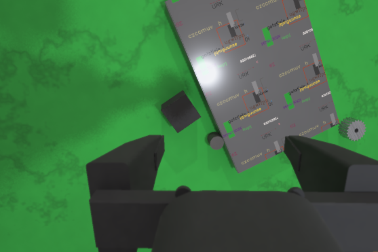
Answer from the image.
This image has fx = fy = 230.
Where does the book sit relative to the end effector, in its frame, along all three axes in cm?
right 5.3 cm, then up 3.1 cm, then forward 18.1 cm
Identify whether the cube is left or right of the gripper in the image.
left
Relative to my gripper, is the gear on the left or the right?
right
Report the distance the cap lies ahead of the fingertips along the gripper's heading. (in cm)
roughly 16.5 cm
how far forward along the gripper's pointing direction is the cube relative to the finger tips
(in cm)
roughly 14.4 cm
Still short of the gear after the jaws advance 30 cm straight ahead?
no
